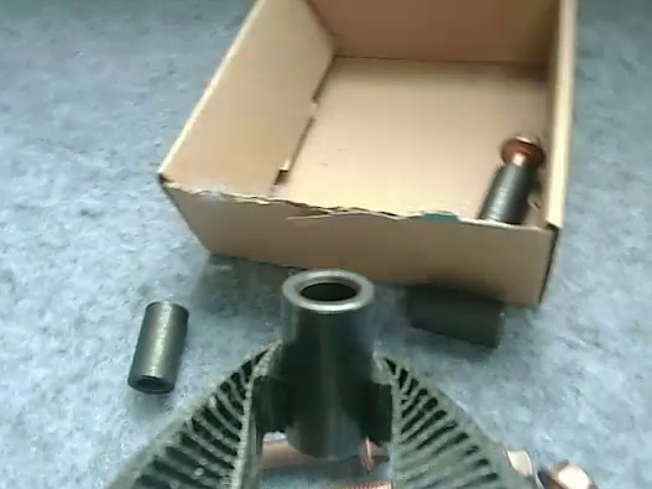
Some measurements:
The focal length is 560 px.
Input: Tell me which of the surface at (141, 248) and the loose sleeve located at (158, 347) is more distant from the lens.
Output: the surface at (141, 248)
Input: Work out how far the box located at (360, 238) is from the camera's viewpoint.
Output: 21.6 centimetres
Input: Tell me how far it is between the loose sleeve located at (158, 347) and the box located at (360, 238).
Output: 9.0 centimetres
Input: Is the surface at (611, 425) in excess of 9 centimetres from the lens? True or false?
Output: true
Input: camera to the surface at (105, 154) distance pls
Output: 32.8 centimetres
Input: Depth estimate for the surface at (526, 142), please.
Output: 24.5 centimetres
